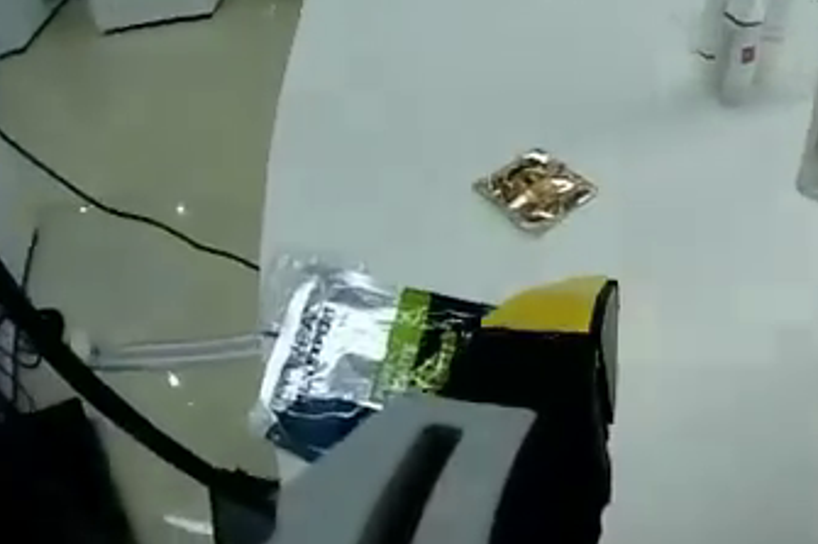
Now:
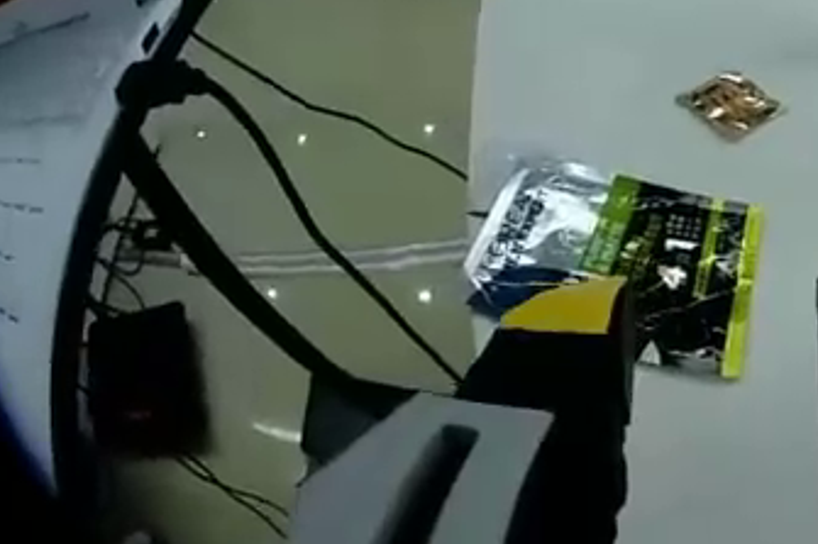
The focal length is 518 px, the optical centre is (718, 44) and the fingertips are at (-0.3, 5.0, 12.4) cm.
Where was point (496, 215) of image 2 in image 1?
[286, 336]
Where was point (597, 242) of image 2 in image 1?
[387, 368]
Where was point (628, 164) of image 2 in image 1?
[417, 273]
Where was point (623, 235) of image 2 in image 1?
[415, 359]
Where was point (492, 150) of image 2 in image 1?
[282, 257]
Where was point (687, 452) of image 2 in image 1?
out of view
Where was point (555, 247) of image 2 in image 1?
[345, 374]
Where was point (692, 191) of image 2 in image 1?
[489, 300]
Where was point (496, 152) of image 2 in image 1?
[286, 260]
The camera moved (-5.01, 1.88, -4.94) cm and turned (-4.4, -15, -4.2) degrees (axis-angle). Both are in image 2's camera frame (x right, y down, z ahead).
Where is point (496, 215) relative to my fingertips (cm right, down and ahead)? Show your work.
Match in image 1: (286, 336)
Lens distortion: too large to triangulate
Estimated depth ≈ 27.5 cm
Right of the camera ≈ -13.2 cm
Down from the camera ≈ 10.2 cm
Offset = (right, down, depth) - fingertips = (-13.2, 10.2, 27.5) - (-0.3, 5.0, 12.4) = (-12.9, 5.2, 15.1) cm
Between the fingers? no
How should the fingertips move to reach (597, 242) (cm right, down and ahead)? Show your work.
Match in image 1: (387, 368)
Lens distortion: too large to triangulate
Estimated depth ≈ 27.3 cm
Right of the camera ≈ -6.9 cm
Down from the camera ≈ 11.2 cm
Offset = (right, down, depth) - fingertips = (-6.9, 11.2, 27.3) - (-0.3, 5.0, 12.4) = (-6.6, 6.2, 14.9) cm
Between the fingers? no
